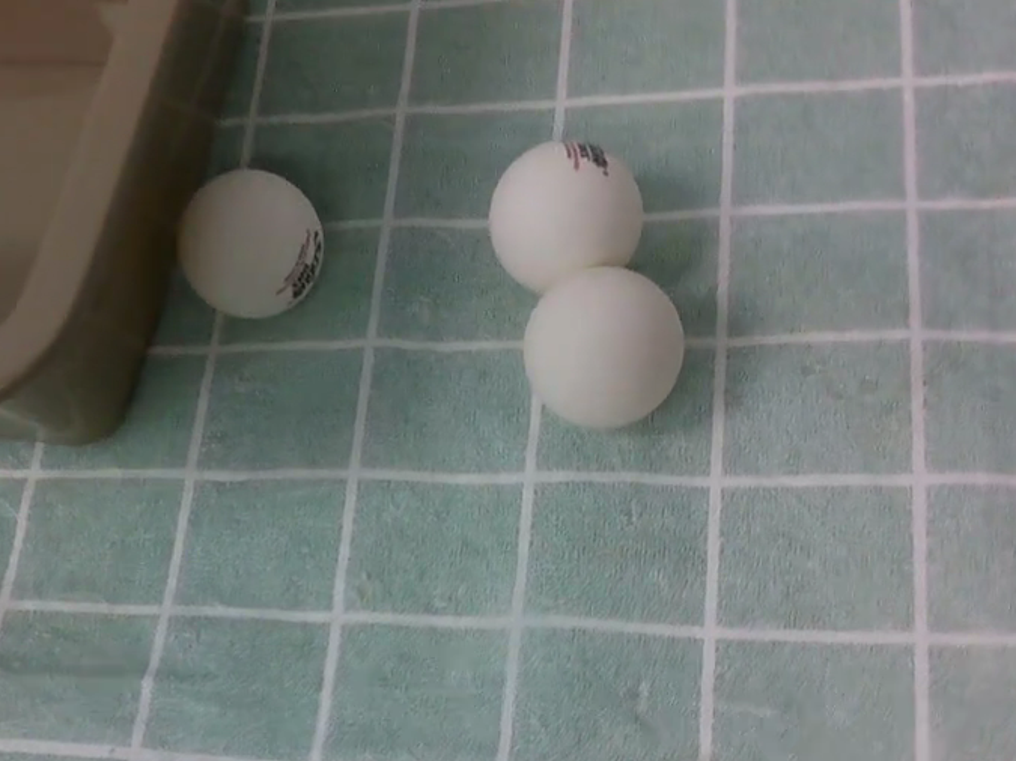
Operator: The table tennis ball at 247,233 — how wide is it in reality?
A. 4.0 centimetres
B. 2.2 centimetres
C. 0.7 centimetres
D. 1.2 centimetres
Robot: A. 4.0 centimetres
